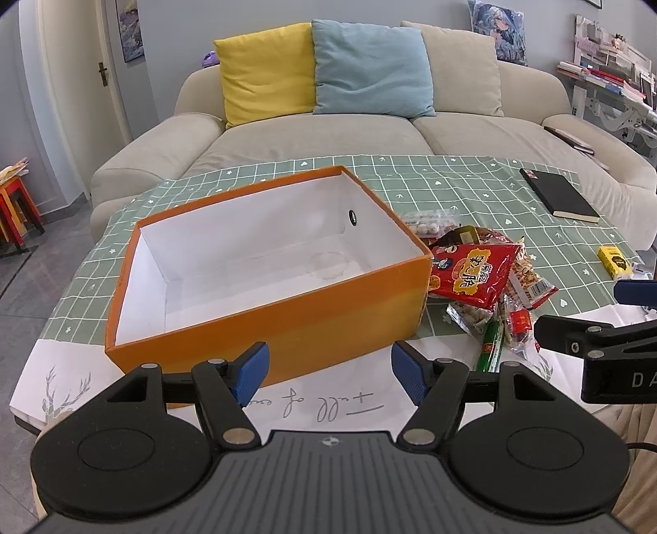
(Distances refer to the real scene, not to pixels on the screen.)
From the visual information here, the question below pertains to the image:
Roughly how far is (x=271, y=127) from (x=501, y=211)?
2.517ft

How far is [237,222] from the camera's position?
15.74 inches

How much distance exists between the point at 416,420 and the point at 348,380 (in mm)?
242

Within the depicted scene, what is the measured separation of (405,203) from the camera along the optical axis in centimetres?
54.0

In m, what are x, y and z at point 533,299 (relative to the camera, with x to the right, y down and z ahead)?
(0.236, 0.029, 0.298)

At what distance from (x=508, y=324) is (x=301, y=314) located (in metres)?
0.222

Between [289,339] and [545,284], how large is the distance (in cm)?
28.4

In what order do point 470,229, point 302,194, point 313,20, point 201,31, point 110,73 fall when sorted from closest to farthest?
point 470,229 → point 302,194 → point 313,20 → point 201,31 → point 110,73

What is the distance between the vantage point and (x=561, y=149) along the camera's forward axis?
76.6cm

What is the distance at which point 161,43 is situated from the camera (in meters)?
1.045

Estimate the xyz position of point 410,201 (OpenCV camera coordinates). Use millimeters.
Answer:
(148, -133, 541)

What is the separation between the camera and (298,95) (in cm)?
101.5

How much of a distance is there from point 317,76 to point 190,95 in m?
0.597

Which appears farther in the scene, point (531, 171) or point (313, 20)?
point (313, 20)

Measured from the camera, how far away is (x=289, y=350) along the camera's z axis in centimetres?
26.5

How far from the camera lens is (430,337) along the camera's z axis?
0.326 metres

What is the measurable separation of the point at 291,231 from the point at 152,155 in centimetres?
65.8

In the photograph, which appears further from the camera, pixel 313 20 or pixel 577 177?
pixel 313 20

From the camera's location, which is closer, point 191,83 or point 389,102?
point 389,102

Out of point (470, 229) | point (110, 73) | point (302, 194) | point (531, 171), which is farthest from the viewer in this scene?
point (110, 73)

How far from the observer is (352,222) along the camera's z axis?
0.436 metres

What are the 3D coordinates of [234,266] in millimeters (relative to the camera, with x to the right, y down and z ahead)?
(-140, -12, 434)

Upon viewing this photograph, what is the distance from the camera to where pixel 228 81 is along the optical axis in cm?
98.7
